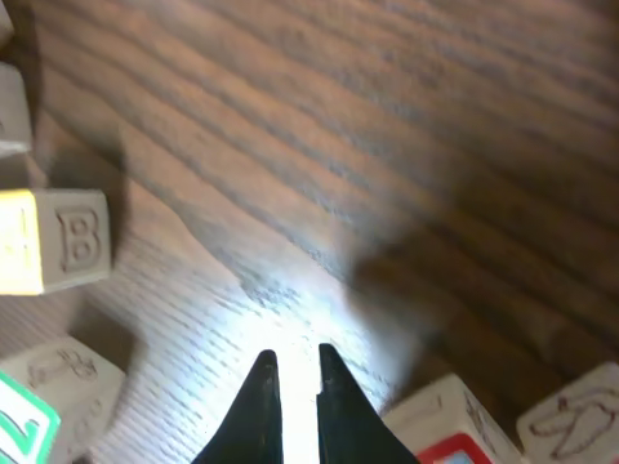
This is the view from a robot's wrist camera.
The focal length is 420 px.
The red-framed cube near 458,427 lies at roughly 0.09m from the camera.
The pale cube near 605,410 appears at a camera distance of 0.10m.
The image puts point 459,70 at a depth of 0.11m.
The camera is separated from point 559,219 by 0.11m.
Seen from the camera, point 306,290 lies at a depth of 0.13m.
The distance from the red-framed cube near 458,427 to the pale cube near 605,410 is 0.03m.
